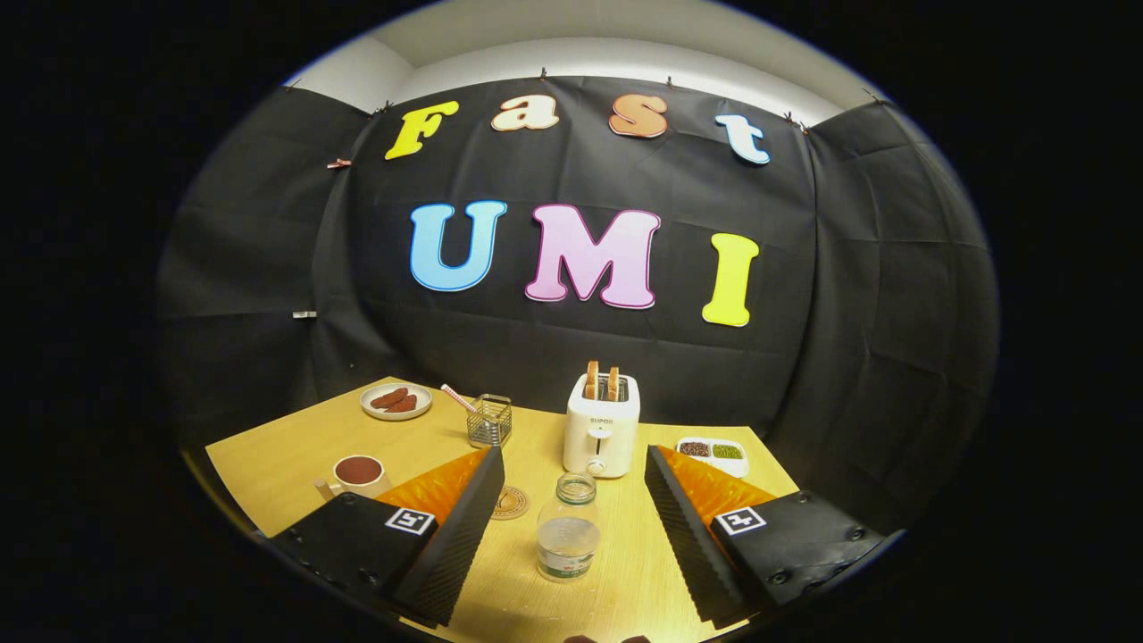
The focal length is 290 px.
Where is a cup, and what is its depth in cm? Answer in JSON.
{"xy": [359, 470], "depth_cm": 28.1}
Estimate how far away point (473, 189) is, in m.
0.746
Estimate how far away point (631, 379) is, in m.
0.581
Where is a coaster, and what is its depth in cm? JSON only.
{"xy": [510, 510], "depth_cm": 33.4}
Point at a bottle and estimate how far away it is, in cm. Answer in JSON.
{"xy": [569, 514], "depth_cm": 18.2}
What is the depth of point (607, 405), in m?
0.448
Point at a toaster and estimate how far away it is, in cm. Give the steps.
Position in the image: (601, 421)
Edges: (567, 422), (636, 428)
Size in pixels = √((636 - 567)² + (428 - 422)²) = 69 px
Actual size ≈ 10.8 cm
Distance from the camera = focal length · actual size / size in pixels = 290 · 10.8 / 69 = 45.4 cm
